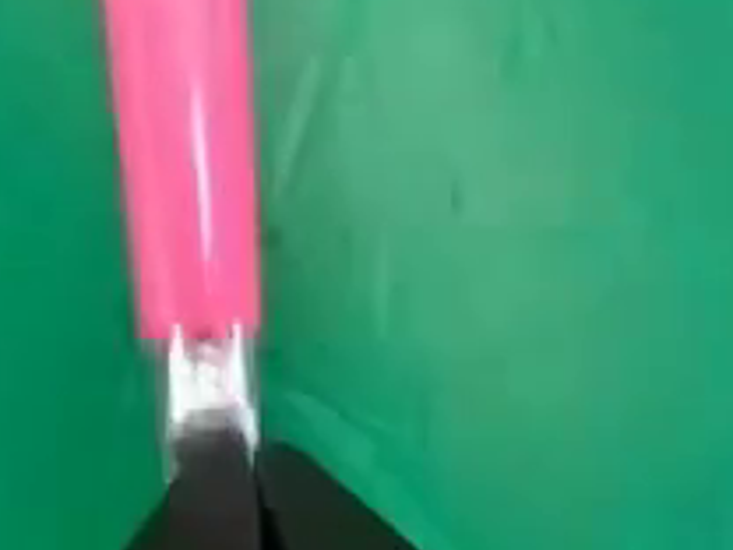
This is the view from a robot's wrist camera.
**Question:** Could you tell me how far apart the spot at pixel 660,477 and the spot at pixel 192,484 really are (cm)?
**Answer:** 6.5 centimeters.

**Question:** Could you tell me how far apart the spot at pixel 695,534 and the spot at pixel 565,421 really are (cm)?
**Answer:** 1.9 centimeters.

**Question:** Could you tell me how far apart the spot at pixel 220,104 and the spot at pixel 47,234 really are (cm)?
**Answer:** 2.6 centimeters.

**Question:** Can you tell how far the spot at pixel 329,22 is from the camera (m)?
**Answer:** 0.138 meters.

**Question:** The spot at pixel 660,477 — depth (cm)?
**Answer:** 13.9 centimeters.

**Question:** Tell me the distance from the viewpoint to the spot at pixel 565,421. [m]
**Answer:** 0.138 meters.

